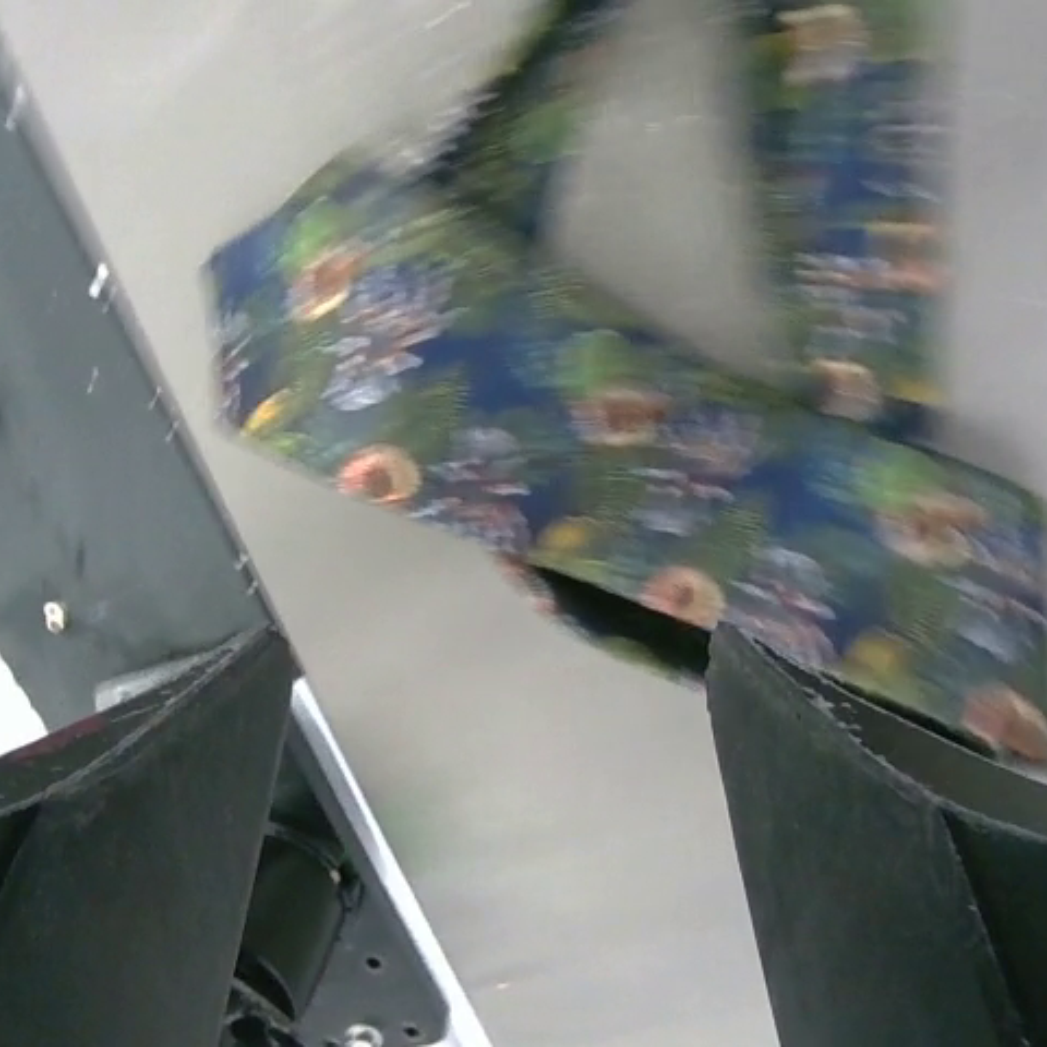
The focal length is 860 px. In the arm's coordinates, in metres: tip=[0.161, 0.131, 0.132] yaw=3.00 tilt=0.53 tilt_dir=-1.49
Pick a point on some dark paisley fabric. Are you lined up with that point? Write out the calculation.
Dark paisley fabric: at (411, 354)
Where the gripper would land: (538, 508)
Offset right in the picture ≈ -0.033 m
Offset up in the picture ≈ 0.038 m
Picture right, in the arm's axes = (cos(yaw), sin(yaw)) = (cos(3.00), sin(3.00)) = (-0.990, 0.141)
Picture up, in the arm's axes = (-sin(yaw), cos(yaw)) = (-0.141, -0.990)
Move = offset right × picture right + offset up × picture up = -0.033 × (-0.990, 0.141) + 0.038 × (-0.141, -0.990) = (0.027, -0.042) m
Target = tip + move = (0.161, 0.131) + (0.027, -0.042) = (0.188, 0.089) m
Distance to move = √(0.027² + (-0.042)²) = 0.050 m
Lined up (within 0.02 m)? 0.050 ≥ 0.02, so no
